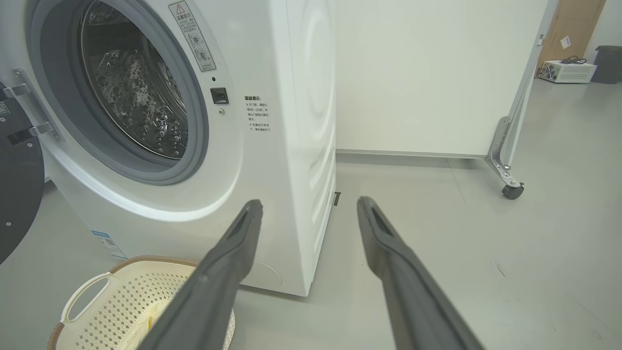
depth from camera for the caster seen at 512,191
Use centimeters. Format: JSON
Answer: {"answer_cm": 81.0}
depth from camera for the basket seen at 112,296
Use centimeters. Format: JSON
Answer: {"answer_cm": 49.5}
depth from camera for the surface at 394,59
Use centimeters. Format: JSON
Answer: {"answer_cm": 82.2}
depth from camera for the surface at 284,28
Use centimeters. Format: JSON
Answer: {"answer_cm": 27.9}
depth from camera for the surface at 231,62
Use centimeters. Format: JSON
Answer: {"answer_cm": 28.5}
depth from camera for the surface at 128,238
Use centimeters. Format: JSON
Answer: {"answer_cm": 58.6}
